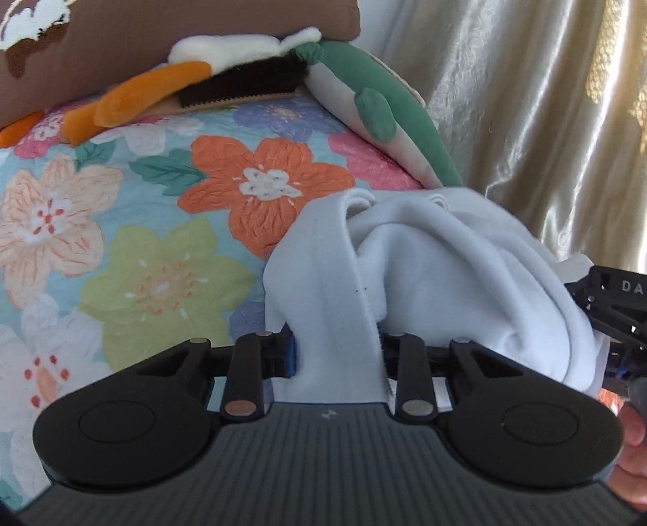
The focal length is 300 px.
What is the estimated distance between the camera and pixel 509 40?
0.431m

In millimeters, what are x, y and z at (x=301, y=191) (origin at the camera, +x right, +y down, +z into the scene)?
(-24, -54, 280)

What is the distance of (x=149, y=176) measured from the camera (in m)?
0.240

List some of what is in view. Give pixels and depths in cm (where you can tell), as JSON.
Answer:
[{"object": "bed", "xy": [121, 226], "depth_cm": 20.1}, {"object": "brown rectangular cushion", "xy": [121, 44], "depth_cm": 22.9}, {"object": "cream satin curtain", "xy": [525, 121], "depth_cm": 46.3}, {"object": "white fleece garment", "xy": [425, 275]}]

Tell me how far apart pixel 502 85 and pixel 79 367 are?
0.759 metres

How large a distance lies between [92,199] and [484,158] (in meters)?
0.677

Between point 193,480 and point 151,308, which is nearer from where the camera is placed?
point 193,480

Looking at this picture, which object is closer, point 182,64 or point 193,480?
point 193,480

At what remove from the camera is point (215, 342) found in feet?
0.560

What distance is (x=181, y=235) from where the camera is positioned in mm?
212

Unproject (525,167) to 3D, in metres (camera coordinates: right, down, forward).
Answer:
(0.408, -0.169, 0.505)

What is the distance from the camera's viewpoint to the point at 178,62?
272 mm

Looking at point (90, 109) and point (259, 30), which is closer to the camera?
point (90, 109)

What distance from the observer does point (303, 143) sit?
33.0 cm

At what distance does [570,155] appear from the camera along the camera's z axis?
377 millimetres

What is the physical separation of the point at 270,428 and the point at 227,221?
7.89 inches

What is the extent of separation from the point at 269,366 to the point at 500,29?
2.370 ft

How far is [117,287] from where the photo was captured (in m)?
0.170
